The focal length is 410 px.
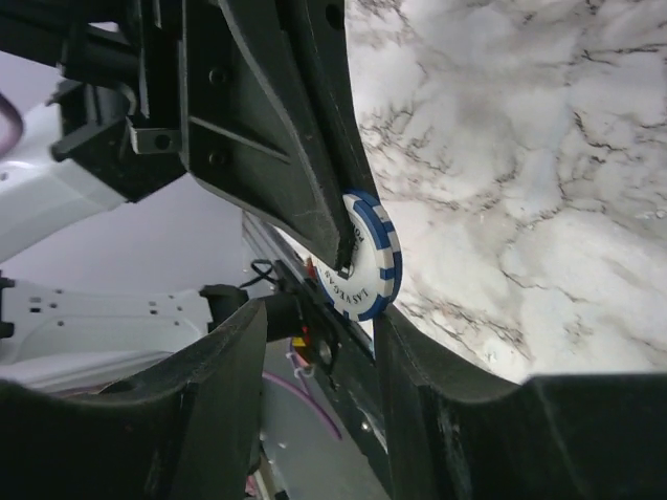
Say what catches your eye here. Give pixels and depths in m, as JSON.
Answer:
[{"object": "blue chip", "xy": [368, 260], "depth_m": 0.118}]

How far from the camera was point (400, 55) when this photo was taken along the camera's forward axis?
31.2cm

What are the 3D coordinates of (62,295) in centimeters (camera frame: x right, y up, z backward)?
(-25.8, -4.3, -38.9)

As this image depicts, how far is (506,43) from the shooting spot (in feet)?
0.752

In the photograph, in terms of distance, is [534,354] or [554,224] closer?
[554,224]

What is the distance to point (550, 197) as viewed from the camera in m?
0.220

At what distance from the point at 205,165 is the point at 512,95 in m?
0.175

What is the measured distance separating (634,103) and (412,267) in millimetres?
193

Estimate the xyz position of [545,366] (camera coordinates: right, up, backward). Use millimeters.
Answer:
(124, -68, -238)

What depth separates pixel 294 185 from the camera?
0.133 m

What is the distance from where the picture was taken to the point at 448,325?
0.309 metres

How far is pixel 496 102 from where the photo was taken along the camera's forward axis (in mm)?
241

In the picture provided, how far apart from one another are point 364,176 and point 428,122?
19.3 cm

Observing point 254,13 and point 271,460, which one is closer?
point 254,13

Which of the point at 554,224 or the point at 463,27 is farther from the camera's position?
the point at 463,27

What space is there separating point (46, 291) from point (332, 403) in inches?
13.54

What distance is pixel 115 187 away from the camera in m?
0.250

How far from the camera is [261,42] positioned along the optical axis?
0.119m
